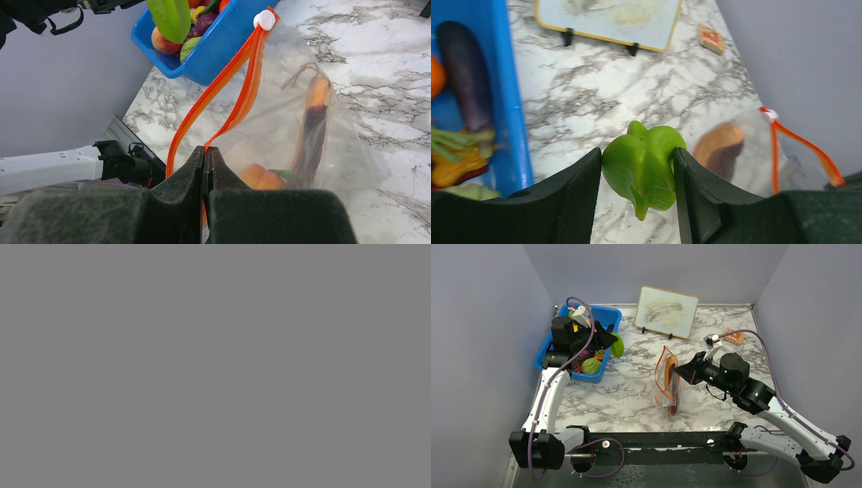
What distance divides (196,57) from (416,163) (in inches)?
15.80

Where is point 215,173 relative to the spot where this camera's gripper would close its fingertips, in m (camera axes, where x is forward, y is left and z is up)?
(-0.054, -0.006, -0.003)

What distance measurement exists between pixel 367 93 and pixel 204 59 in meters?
0.317

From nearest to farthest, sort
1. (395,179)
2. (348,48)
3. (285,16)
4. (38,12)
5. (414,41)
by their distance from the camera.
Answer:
1. (38,12)
2. (395,179)
3. (414,41)
4. (348,48)
5. (285,16)

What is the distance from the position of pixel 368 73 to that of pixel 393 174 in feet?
0.557

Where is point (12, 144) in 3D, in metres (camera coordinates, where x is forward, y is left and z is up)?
(0.606, 0.569, -0.059)

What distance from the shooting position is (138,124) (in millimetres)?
687

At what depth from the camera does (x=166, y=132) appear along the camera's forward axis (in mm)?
603

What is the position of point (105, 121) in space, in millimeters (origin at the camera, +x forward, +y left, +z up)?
(758, 386, 8)

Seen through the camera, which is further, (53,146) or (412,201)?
(53,146)

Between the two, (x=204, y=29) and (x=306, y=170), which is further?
(x=204, y=29)

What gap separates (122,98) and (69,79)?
0.171m

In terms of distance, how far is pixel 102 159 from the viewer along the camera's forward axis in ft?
1.506

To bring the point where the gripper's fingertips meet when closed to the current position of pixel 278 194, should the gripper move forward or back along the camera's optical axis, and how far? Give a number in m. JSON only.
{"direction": "back", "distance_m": 0.115}

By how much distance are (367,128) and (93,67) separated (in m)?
0.709

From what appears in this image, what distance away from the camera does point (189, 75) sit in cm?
49.8

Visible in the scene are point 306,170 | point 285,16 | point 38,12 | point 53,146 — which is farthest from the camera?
point 53,146

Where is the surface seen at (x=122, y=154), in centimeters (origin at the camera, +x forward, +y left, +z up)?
(48.8, 21.0, -7.1)

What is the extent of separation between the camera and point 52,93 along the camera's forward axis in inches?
24.29

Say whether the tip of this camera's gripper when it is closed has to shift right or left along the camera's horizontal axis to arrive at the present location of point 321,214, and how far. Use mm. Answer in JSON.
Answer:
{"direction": "right", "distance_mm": 22}

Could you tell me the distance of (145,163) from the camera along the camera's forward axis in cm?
55.9

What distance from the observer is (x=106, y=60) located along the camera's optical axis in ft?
2.211

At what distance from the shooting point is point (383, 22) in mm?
384

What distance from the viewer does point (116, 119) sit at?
760mm

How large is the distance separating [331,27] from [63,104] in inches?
28.77

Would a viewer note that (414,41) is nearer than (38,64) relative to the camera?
Yes

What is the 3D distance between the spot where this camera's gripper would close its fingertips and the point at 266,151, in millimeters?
80
